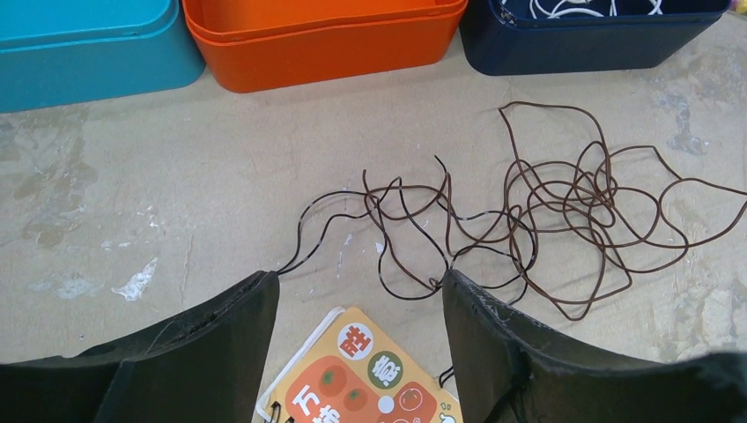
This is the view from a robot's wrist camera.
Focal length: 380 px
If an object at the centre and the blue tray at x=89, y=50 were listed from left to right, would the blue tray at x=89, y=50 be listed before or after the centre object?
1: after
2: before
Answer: 2
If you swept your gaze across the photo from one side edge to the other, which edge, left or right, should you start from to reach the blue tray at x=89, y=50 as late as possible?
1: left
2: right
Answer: 2
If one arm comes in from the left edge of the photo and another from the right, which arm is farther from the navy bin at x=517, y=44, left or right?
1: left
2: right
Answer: 1
